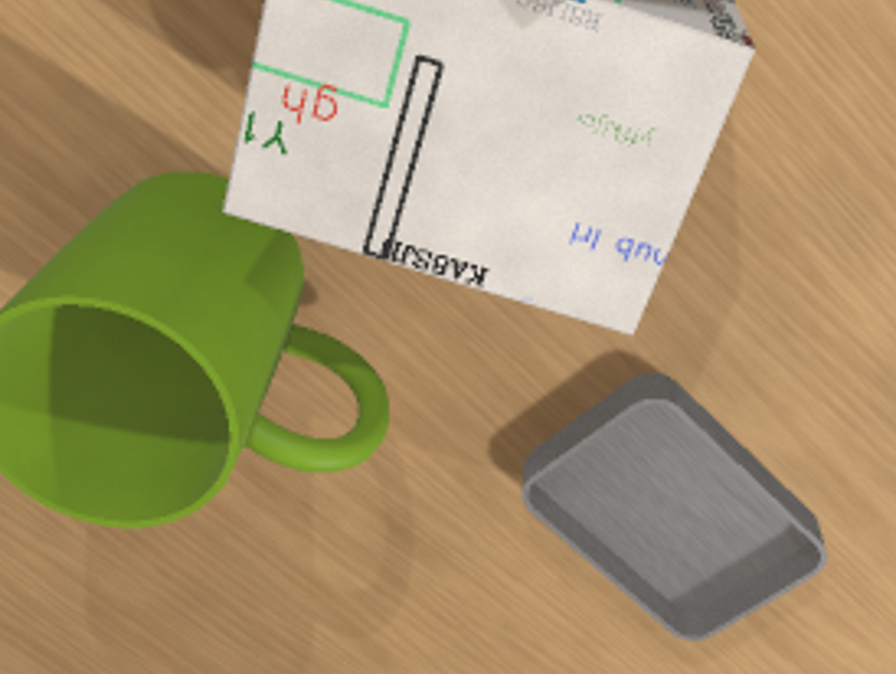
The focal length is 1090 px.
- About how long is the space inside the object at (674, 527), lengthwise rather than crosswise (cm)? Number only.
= 10
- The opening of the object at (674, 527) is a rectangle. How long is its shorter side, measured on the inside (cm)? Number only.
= 6
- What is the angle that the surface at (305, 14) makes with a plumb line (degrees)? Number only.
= 90
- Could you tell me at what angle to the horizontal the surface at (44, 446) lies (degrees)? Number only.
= 90
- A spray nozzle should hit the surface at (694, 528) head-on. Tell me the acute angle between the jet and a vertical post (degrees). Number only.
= 0
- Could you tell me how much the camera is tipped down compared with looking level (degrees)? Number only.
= 57
